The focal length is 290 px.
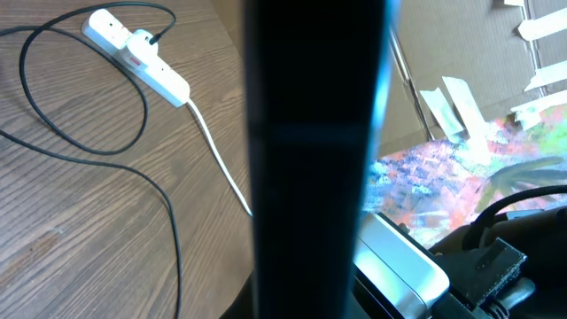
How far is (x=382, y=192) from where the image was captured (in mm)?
1090

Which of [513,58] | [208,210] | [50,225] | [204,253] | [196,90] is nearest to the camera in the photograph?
[50,225]

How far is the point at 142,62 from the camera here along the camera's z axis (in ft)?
1.598

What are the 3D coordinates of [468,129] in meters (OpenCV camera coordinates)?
(0.577, -0.095, 0.898)

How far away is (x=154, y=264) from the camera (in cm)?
43.4

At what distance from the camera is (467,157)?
3.096 feet

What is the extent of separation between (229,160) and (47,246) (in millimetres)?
400

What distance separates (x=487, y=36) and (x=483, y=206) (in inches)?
22.91

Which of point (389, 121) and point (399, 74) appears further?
point (389, 121)

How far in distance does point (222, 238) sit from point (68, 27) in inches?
17.40

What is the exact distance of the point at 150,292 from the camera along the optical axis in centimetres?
41.4

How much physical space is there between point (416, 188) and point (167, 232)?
2.903 ft

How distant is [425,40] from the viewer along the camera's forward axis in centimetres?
80.7

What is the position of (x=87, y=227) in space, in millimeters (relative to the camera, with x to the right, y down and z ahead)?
(-257, 87, 372)

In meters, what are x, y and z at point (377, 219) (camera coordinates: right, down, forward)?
(0.041, 0.026, 0.128)

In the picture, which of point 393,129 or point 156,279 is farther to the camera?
point 393,129

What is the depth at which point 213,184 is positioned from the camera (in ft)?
2.017

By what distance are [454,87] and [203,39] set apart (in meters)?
0.735

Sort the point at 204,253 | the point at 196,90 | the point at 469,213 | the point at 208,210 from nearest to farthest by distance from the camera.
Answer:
the point at 204,253 < the point at 208,210 < the point at 196,90 < the point at 469,213

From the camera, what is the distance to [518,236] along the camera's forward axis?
15.7 cm

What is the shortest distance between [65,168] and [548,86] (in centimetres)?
112.5

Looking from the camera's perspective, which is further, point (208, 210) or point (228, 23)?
point (228, 23)

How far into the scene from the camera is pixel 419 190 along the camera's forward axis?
1.051 meters
